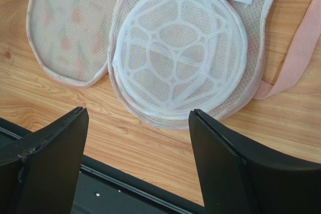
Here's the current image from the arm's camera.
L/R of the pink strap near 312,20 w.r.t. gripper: right
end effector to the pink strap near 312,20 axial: 0.116 m
